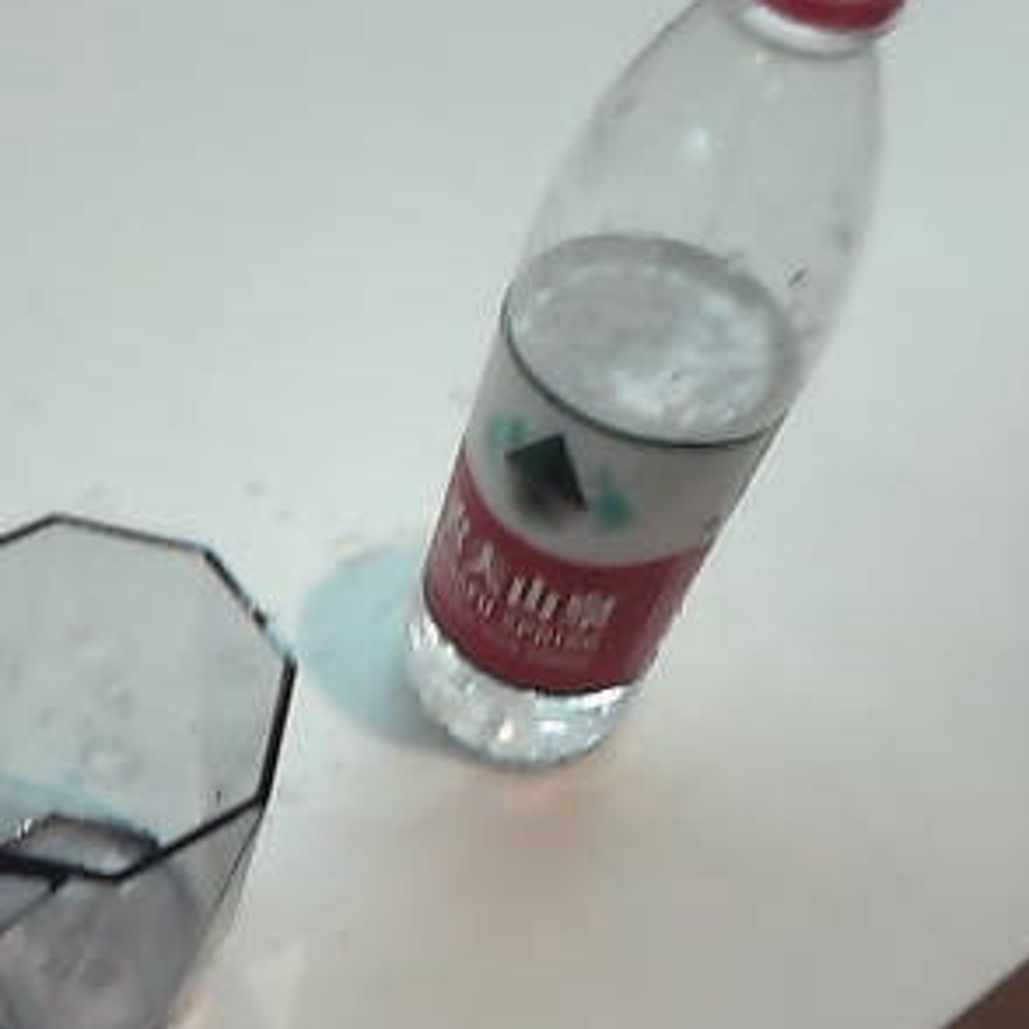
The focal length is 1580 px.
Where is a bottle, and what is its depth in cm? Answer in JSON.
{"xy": [666, 316], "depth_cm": 31.5}
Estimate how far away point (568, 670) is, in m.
0.39
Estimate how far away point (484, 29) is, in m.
0.64
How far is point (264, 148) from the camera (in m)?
0.57
